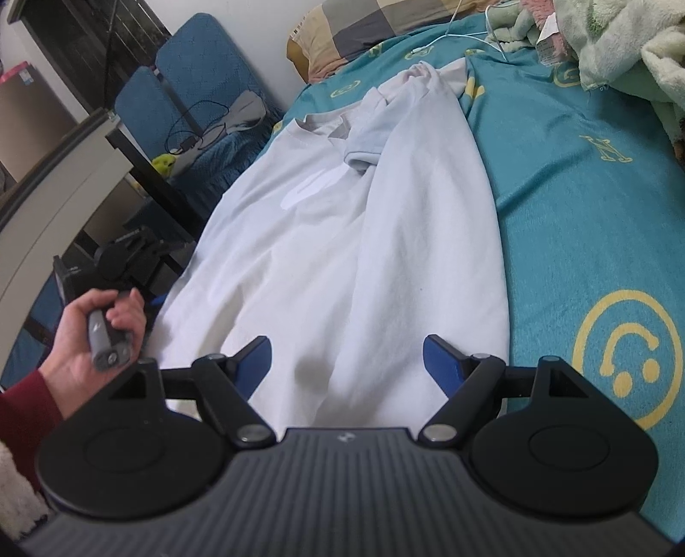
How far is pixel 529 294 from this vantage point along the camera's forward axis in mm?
157

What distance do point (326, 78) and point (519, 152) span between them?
2.358 ft

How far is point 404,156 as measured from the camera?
8.92 inches

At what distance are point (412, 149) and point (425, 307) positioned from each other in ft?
0.41

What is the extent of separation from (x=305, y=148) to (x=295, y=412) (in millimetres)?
375

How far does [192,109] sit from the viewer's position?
3.809ft

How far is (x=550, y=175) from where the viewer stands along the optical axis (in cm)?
20.5

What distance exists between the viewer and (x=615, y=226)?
0.15 m

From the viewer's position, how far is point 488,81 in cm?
34.3

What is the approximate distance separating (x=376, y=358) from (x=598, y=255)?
0.15 metres

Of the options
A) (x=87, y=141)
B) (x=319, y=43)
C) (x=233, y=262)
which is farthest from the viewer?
(x=319, y=43)

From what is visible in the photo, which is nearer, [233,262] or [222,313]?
[222,313]

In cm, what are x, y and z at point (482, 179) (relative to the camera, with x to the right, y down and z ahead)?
(9.4, -6.1, 20.3)

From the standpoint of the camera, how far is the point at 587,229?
0.536ft

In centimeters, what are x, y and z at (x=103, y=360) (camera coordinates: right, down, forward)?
(-22.1, 8.6, 21.6)

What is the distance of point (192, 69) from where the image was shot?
1.05m

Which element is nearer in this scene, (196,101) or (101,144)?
(101,144)

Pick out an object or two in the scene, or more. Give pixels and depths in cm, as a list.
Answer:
- white T-shirt (325, 239): 27.4 cm
- bed (578, 205): 17.8 cm
- sleeve (364, 145): 29.1 cm
- checked pillow (355, 29): 72.0 cm
